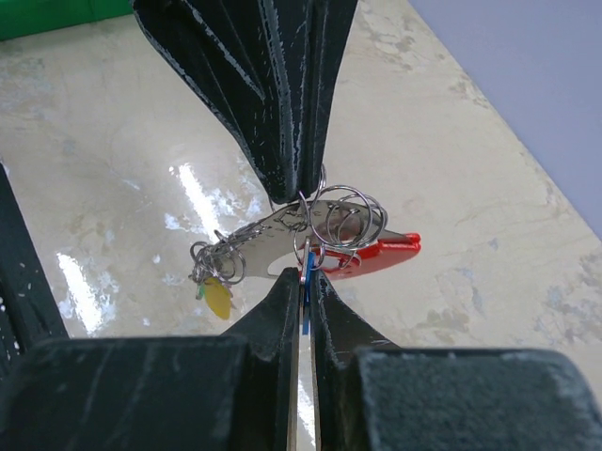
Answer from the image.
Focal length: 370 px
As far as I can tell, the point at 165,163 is 0.468 m from the camera.
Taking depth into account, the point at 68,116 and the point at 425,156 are 0.494 m apart.
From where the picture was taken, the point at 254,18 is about 0.097 m away.
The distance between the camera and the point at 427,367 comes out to 0.032 m.
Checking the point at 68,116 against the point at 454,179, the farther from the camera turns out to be the point at 454,179.
